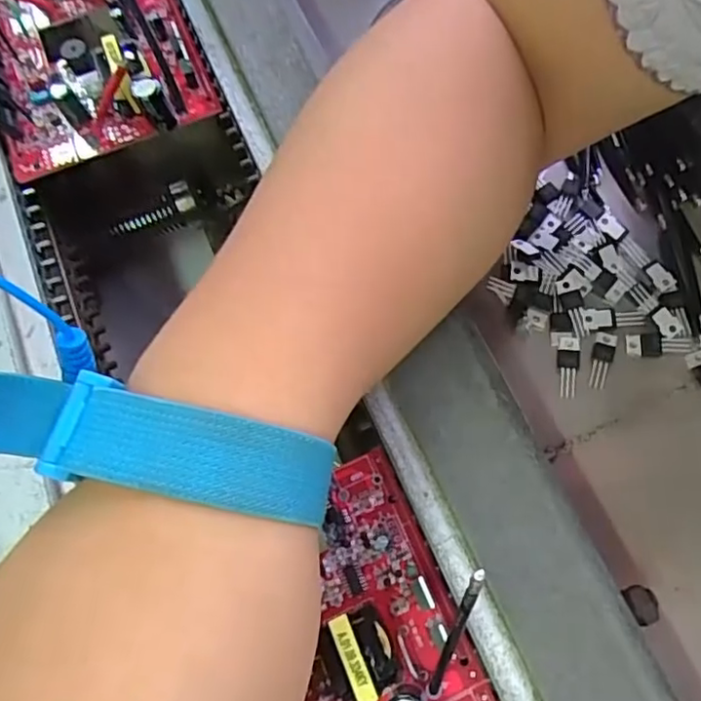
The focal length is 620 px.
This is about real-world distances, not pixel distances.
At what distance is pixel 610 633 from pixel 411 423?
0.301 ft

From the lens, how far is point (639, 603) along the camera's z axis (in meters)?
0.199

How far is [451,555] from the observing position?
0.658ft

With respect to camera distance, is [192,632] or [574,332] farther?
[574,332]

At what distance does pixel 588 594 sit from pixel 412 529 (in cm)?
6.1

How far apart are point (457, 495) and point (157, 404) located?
10.8cm

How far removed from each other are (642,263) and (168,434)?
0.240 m

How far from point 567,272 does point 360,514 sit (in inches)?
6.02

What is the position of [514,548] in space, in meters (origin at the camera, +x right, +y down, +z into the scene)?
(0.053, 0.064, 0.194)

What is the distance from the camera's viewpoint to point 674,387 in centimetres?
26.6

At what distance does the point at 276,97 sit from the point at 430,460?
0.168 metres

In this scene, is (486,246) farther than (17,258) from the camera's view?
No

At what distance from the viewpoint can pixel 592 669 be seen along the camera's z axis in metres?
0.179

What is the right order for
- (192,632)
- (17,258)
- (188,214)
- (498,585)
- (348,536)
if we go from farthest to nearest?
(188,214) > (17,258) > (348,536) > (498,585) > (192,632)

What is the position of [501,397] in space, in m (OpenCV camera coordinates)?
(0.054, 0.017, 0.213)

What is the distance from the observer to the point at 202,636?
12.1 cm

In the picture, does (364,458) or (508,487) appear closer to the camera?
(508,487)

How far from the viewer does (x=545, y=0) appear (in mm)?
207

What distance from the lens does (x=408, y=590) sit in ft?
0.674

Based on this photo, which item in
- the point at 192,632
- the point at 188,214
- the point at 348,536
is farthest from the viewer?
the point at 188,214

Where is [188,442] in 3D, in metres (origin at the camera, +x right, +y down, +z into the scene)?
(-0.033, 0.019, 0.133)

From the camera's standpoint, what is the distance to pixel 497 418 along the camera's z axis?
210 millimetres

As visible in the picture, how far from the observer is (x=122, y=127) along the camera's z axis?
290mm
